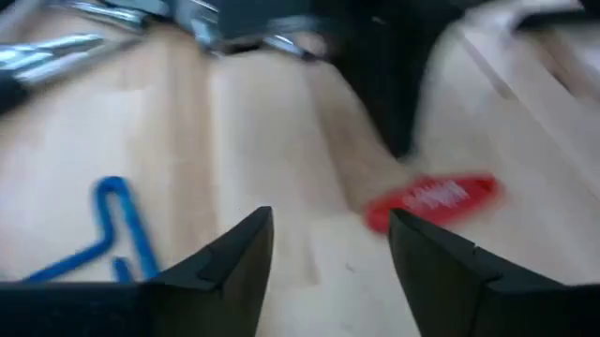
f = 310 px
to line up with the gripper, the blue T-handle key at pixel (109, 227) should go in the frame to the right.
direction to move the blue T-handle key at pixel (109, 227) to reach the red key at pixel (431, 202), left or right: right
